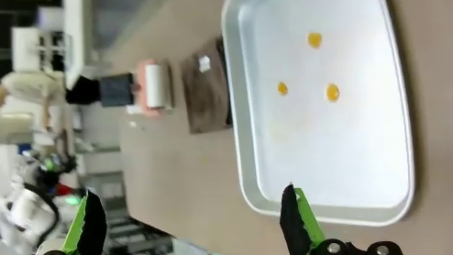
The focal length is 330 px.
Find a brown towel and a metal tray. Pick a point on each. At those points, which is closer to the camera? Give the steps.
Brown towel: pixel (204, 77), depth ≈ 66.4 cm
Metal tray: pixel (345, 149), depth ≈ 38.1 cm
Depths: 38.1 < 66.4
Closer: metal tray
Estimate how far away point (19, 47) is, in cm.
443.4
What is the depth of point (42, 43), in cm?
456.4
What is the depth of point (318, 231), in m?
0.102
